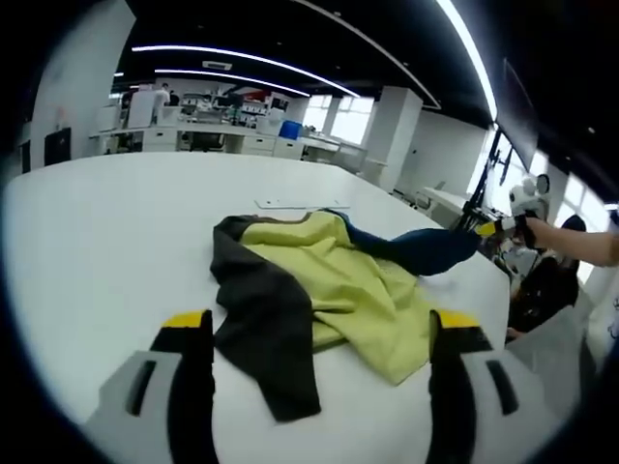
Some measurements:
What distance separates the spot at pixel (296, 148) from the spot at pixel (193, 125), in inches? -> about 54.9 in
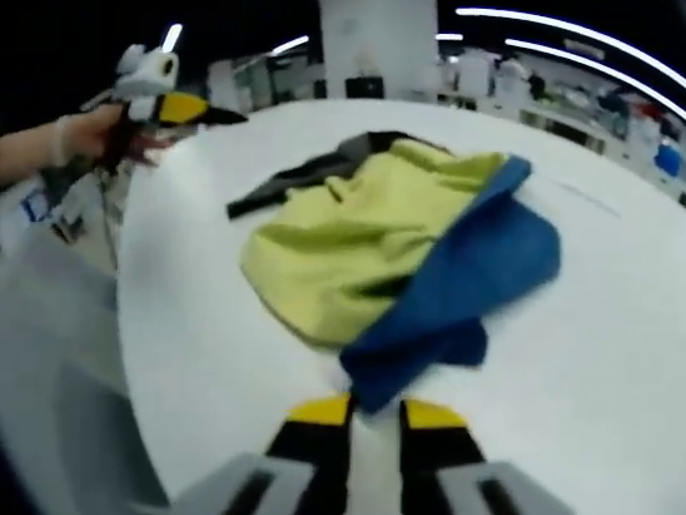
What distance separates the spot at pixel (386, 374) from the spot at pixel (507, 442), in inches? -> about 3.0 in
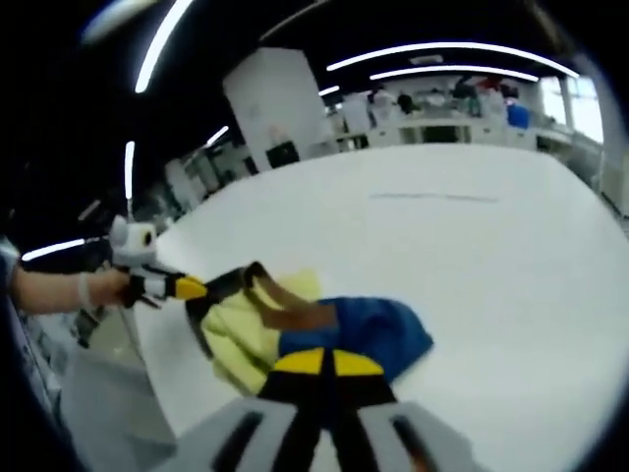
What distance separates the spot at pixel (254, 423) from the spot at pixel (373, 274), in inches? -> about 9.3 in
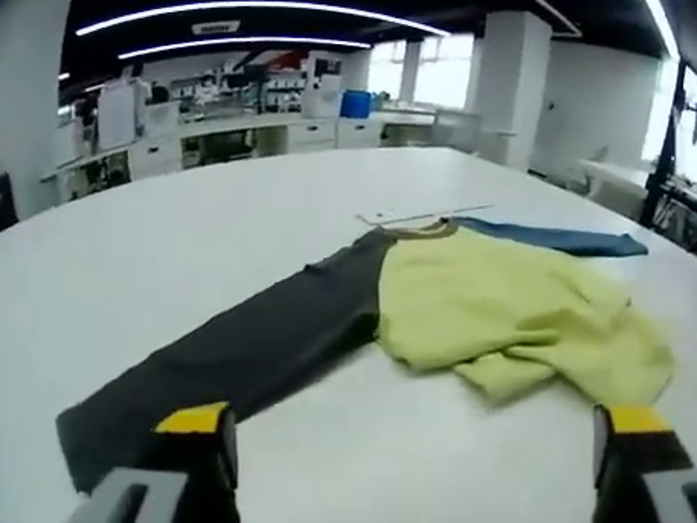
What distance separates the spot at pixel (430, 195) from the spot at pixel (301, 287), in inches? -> about 16.1 in
